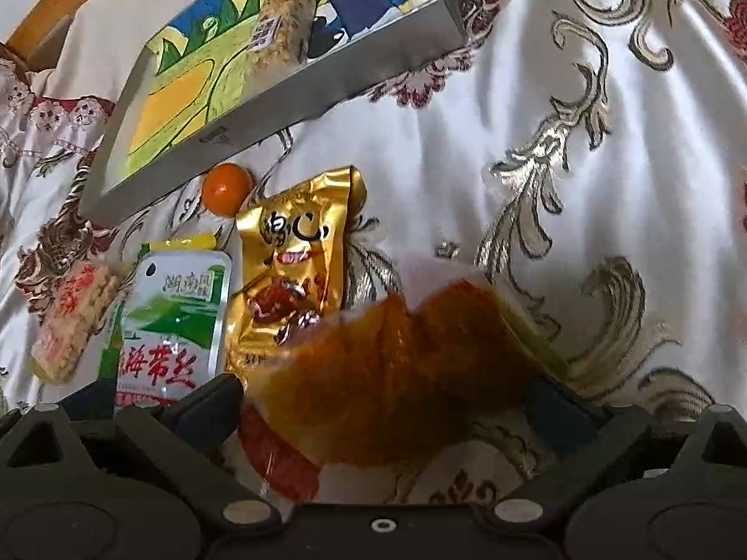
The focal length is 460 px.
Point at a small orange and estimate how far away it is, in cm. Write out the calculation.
Position in the image: (227, 190)
Edges: (210, 213), (239, 165)
Apparent span = √((239 − 210)² + (213 − 165)²) = 56 px
Real span ≈ 3.5 cm
Distance = focal length × real span / apparent span = 460 × 3.5 / 56 = 28.8 cm
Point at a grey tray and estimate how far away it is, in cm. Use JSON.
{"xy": [280, 100], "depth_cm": 26.0}
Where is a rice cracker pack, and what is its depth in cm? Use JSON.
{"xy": [69, 323], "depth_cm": 28.7}
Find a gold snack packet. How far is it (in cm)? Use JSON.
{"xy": [298, 267], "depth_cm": 19.9}
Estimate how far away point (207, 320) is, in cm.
21.9
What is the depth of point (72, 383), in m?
0.272
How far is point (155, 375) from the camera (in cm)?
20.6
